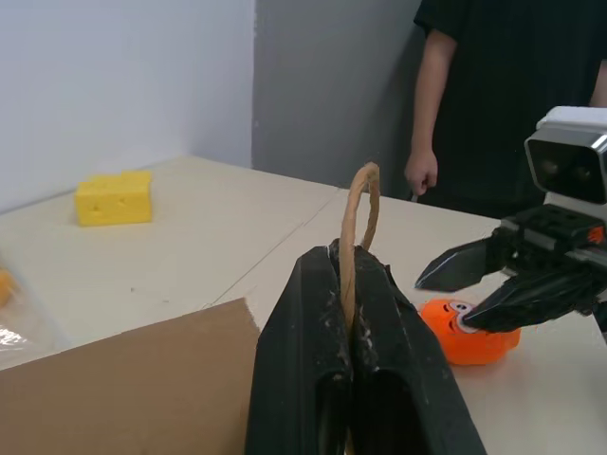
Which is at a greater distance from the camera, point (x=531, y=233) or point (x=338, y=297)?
Point (x=531, y=233)
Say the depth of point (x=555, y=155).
Approx. 20.2cm
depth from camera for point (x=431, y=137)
Approx. 89.3cm
